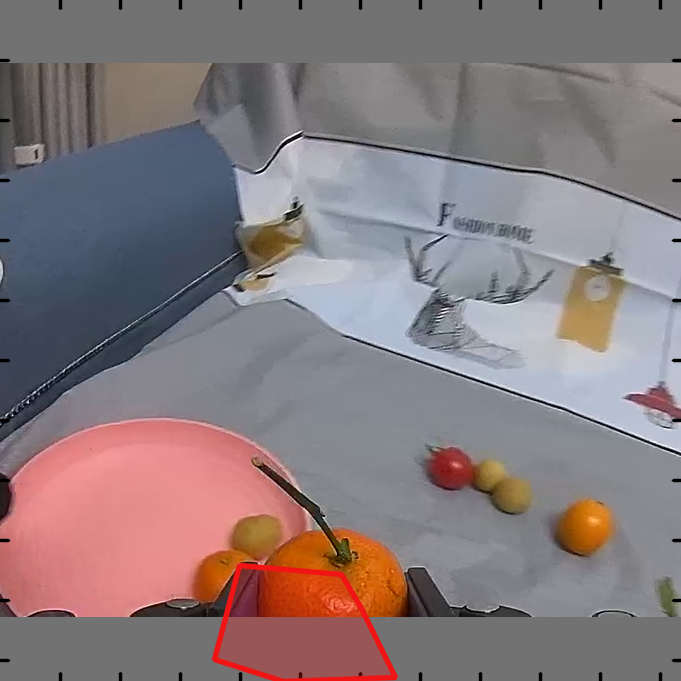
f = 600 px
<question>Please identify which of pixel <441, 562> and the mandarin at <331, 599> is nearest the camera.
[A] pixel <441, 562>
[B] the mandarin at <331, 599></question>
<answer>B</answer>
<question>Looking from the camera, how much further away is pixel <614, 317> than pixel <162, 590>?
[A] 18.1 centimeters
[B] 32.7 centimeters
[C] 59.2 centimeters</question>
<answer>B</answer>
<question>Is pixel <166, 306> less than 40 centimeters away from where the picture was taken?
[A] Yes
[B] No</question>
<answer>B</answer>
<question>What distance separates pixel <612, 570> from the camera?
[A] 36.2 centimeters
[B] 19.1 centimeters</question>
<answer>A</answer>
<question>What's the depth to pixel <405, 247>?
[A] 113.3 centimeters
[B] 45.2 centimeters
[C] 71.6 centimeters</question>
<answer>C</answer>
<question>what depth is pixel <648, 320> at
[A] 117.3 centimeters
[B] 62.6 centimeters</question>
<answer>B</answer>
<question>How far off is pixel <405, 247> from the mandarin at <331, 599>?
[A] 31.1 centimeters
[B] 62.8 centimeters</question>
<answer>B</answer>
